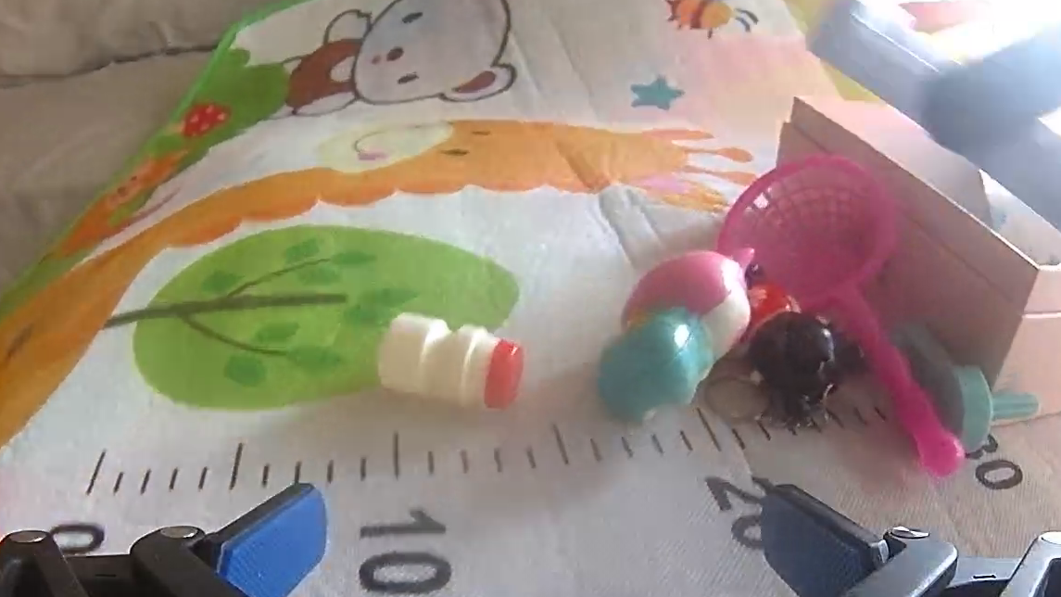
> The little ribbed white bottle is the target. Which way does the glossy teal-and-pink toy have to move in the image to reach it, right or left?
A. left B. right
A
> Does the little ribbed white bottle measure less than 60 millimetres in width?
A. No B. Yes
B
